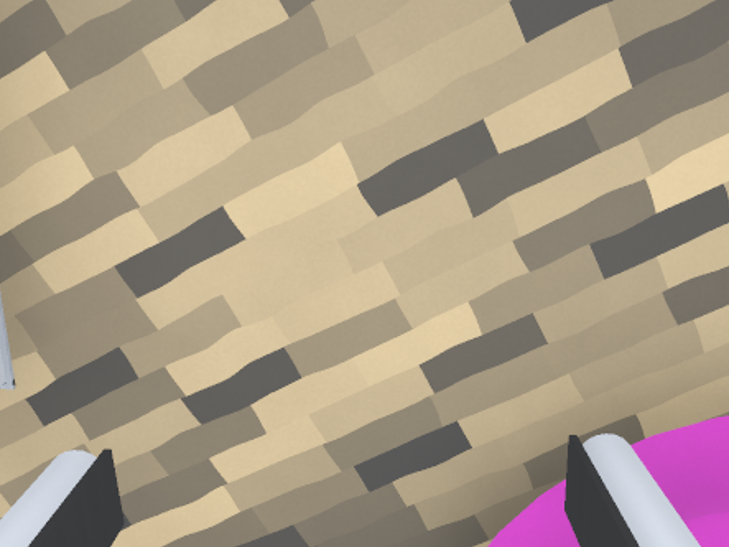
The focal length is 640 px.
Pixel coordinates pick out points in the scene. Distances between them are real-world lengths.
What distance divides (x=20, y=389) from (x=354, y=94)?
0.106m

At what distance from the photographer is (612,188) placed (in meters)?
0.130

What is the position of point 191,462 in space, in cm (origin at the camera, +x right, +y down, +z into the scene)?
(-4.2, 4.6, 15.8)

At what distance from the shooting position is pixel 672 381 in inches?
5.61

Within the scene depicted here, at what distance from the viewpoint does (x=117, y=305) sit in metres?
0.146

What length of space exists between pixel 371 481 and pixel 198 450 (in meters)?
0.043

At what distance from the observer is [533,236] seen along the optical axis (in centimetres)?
13.4

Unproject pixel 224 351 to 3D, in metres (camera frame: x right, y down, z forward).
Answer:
(-0.032, 0.018, 0.148)

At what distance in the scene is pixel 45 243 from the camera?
5.63 inches

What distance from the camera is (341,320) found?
0.471ft

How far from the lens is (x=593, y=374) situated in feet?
0.470

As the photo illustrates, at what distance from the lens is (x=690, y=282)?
0.443 ft

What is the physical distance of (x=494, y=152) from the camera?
0.426 ft

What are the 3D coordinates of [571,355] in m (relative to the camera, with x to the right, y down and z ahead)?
(0.047, 0.018, 0.142)
